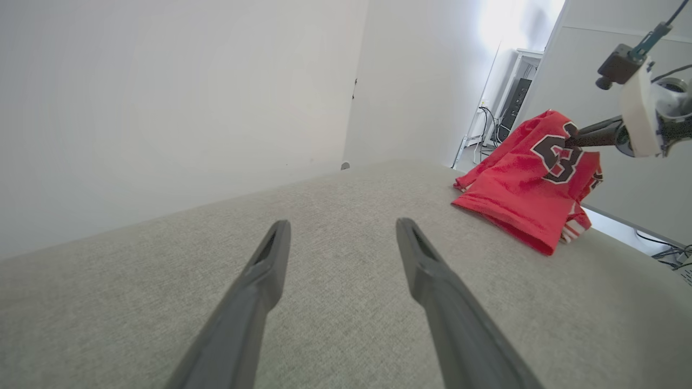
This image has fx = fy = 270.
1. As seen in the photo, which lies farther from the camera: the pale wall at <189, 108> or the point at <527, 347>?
the pale wall at <189, 108>
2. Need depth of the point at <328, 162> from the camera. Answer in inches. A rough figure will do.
about 24 in
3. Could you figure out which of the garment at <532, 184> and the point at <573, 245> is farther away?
the garment at <532, 184>
